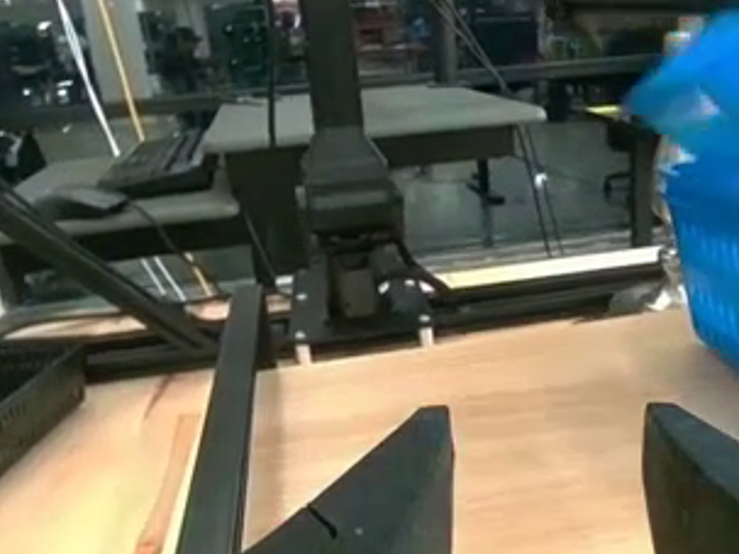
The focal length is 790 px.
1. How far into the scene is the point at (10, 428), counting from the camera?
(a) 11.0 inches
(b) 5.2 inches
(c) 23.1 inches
c
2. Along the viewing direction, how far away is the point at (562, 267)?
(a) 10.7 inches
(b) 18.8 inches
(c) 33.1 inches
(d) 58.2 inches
c
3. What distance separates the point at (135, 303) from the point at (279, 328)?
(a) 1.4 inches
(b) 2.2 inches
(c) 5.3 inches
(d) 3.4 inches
c
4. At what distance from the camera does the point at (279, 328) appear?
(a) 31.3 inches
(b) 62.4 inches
a
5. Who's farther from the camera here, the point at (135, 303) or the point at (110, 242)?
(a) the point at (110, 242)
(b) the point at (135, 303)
a
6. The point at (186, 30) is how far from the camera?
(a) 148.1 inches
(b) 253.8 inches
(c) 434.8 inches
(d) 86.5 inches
a
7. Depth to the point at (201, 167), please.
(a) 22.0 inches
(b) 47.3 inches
b
